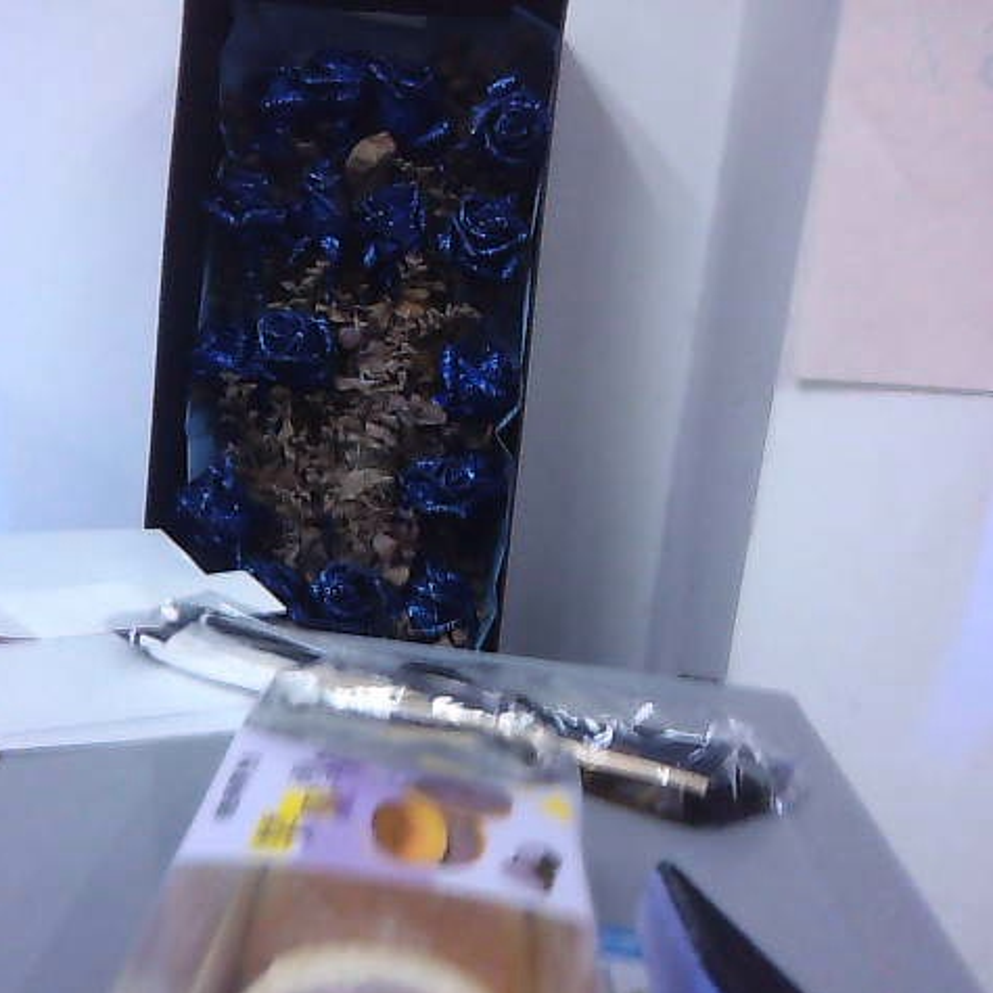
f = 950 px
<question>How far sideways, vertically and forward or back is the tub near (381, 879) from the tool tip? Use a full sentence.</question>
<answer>The three-part move needed to put the fingertips on the tub near (381, 879) is 1.0 cm to the right, 4.2 cm down and 3.0 cm forward.</answer>
